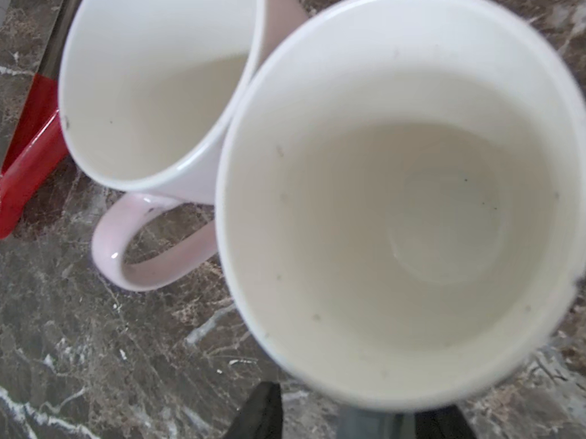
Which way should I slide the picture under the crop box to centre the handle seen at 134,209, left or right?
right
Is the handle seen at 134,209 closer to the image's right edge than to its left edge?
no
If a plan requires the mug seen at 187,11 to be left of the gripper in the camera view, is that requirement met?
yes
